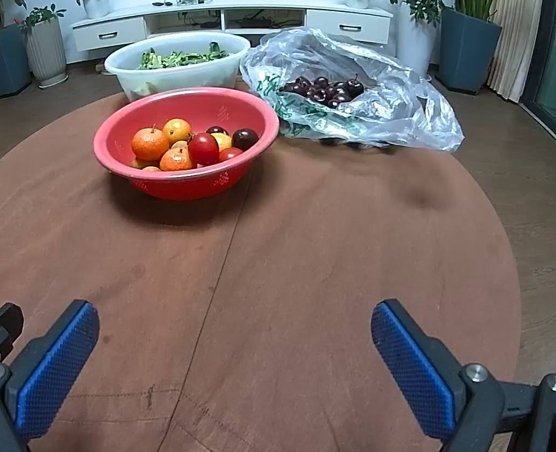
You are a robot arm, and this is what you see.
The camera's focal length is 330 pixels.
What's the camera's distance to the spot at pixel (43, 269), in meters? About 0.248 meters
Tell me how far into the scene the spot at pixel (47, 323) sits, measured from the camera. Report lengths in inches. About 8.3 inches
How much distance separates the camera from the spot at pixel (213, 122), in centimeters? About 40.5 centimeters
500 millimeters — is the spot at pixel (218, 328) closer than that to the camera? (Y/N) Y
